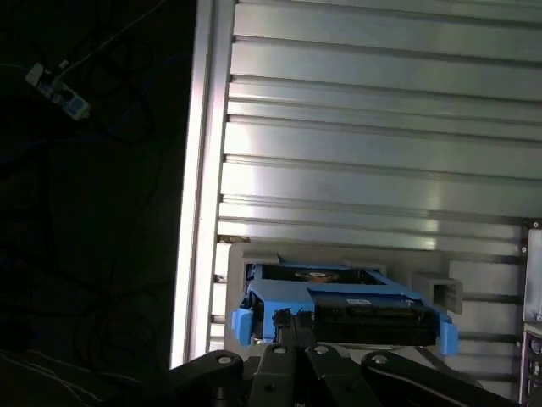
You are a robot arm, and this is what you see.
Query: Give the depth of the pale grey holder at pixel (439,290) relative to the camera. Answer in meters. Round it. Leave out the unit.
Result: 0.31
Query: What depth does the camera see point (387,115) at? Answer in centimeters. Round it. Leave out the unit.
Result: 33
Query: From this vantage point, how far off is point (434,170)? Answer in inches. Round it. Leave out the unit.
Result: 13
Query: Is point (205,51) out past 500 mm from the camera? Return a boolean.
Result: False
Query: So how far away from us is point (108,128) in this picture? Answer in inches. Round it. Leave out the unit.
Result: 44
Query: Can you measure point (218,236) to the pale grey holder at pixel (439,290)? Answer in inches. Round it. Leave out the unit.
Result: 8
